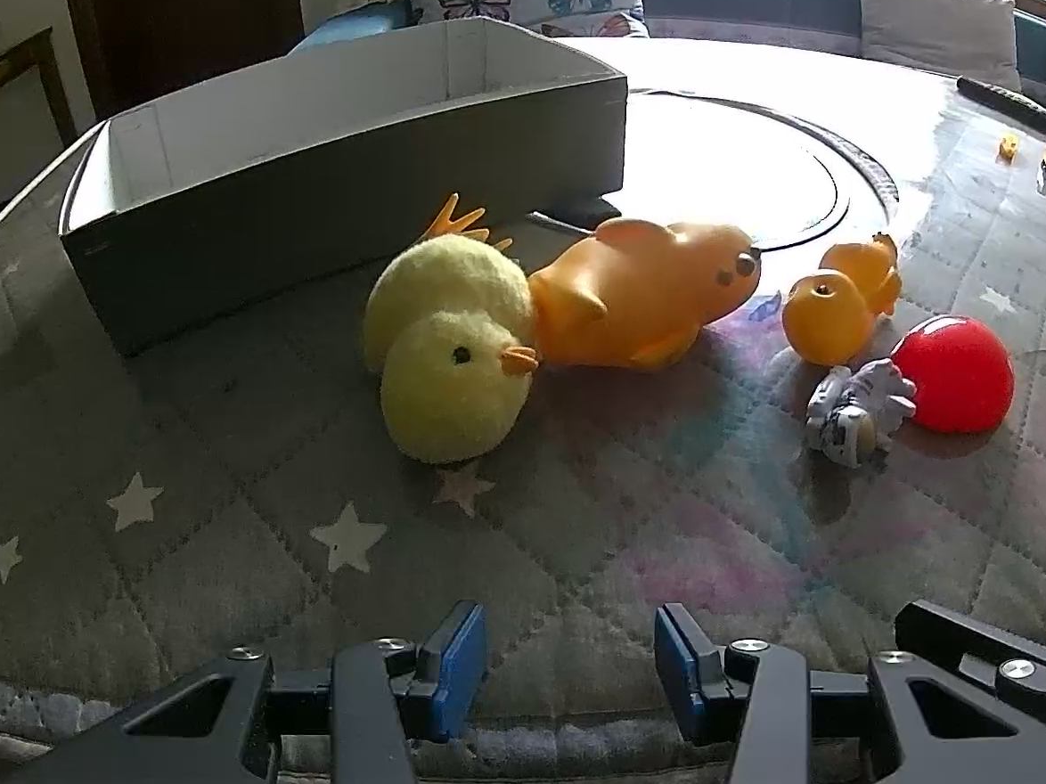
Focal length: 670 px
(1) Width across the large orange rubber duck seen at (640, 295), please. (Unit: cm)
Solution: 5.7 centimeters
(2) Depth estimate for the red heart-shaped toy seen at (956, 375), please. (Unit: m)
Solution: 0.227 meters
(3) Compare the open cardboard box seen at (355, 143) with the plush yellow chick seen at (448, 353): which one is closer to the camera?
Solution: the plush yellow chick
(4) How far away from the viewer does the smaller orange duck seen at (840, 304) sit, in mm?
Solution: 237 millimeters
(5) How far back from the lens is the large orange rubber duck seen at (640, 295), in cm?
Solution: 23.2 centimeters
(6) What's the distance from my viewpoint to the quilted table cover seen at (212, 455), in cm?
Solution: 22.3 centimeters
